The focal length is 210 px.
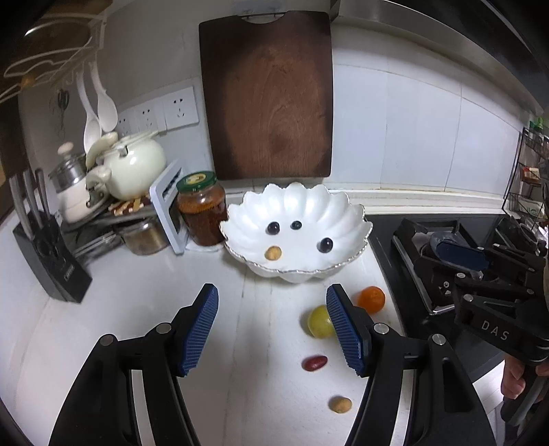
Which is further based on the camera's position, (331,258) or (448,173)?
(448,173)

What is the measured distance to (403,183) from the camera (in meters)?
0.49

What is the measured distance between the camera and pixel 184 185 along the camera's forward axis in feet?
1.20

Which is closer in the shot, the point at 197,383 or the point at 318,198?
the point at 197,383

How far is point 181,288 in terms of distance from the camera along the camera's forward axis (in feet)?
1.18

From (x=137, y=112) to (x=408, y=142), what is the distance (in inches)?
27.12

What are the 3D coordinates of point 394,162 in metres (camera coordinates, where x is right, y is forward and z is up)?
(0.316, 0.458, 0.183)

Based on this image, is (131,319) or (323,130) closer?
(131,319)

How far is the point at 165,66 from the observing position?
321mm

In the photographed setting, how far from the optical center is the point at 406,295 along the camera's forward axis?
0.30 m

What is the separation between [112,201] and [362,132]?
0.61 m

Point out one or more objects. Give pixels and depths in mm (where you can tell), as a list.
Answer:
- tan fruit [340, 405]: 176 mm
- green fruit [318, 321]: 253 mm
- cream teapot [136, 166]: 340 mm
- wooden cutting board [268, 96]: 361 mm
- knife block [51, 257]
- red grape [314, 363]: 229 mm

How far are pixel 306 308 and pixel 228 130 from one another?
381 millimetres

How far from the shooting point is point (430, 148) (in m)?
0.42

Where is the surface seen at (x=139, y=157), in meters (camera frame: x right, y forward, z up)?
(-0.264, 0.339, 0.150)

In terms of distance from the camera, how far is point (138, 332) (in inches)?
11.11

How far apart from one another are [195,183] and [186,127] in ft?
0.57

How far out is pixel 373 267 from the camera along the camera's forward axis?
364 millimetres
